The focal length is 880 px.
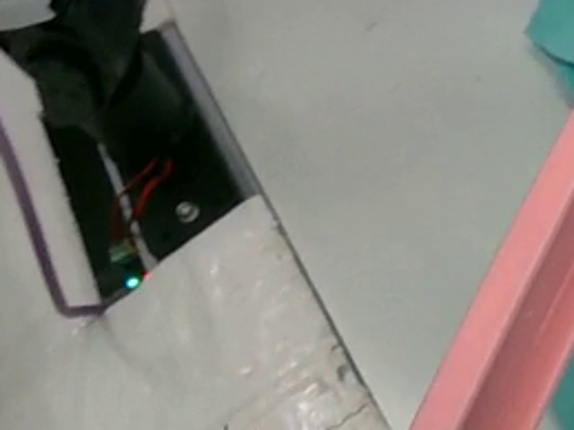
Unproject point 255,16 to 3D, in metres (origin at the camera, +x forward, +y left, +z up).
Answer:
(0.658, 0.021, 0.142)

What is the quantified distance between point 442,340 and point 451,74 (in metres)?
0.180

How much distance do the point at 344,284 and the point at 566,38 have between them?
18.7 cm

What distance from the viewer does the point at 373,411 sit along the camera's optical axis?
17.54 inches

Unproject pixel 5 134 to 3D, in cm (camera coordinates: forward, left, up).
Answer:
(70.9, 21.8, 6.1)

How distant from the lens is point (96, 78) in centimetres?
53.4

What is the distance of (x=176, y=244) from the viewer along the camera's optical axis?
565 millimetres

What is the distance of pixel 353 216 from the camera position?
523 millimetres

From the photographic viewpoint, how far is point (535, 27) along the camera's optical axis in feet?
1.697

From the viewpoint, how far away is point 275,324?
1.644 feet

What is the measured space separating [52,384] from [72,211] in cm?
13.3

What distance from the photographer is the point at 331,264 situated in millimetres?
511

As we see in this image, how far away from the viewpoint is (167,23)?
27.37 inches

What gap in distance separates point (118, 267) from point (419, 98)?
223mm

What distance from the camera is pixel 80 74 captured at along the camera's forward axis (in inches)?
20.77

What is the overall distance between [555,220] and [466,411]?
2.6 centimetres

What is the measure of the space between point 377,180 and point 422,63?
0.288 feet

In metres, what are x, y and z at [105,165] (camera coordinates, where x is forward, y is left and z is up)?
(0.640, 0.128, 0.034)
